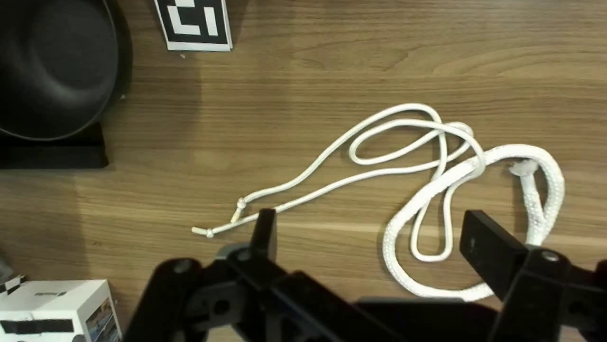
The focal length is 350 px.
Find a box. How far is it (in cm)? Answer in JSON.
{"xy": [195, 23], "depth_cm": 33.1}
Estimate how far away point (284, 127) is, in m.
0.373
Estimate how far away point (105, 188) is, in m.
0.408
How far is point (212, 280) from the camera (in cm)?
10.9
